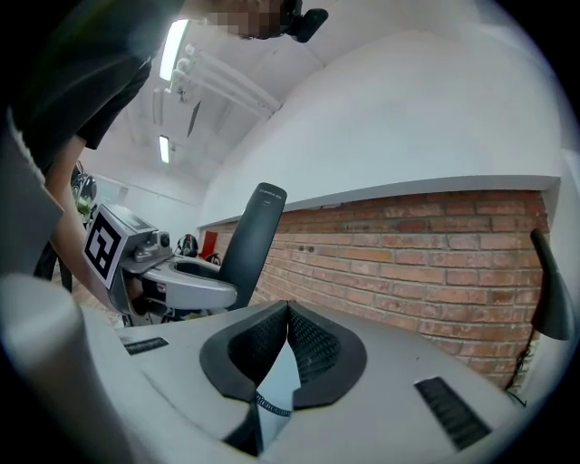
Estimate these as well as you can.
Is the handset near [250, 236] or the spot at pixel [359, 111] the nearer one?
The handset near [250, 236].
Of the spot at pixel [237, 142] and the spot at pixel [193, 218], which has the smaller depth?
The spot at pixel [237, 142].
Looking at this photo, what's the depth of the spot at pixel [220, 223]? Measure in inches. A rough figure will do. Spell it out.
Seventy-seven inches.
